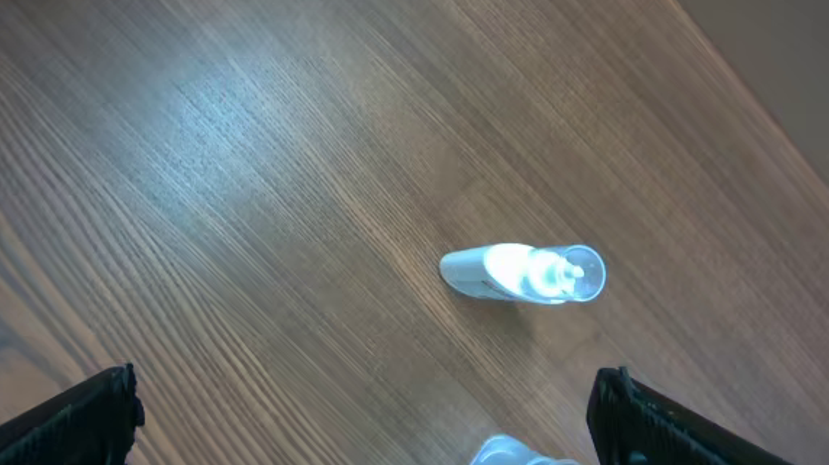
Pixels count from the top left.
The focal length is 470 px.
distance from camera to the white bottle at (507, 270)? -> approximately 28.3 cm
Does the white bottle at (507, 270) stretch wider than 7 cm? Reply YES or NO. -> NO
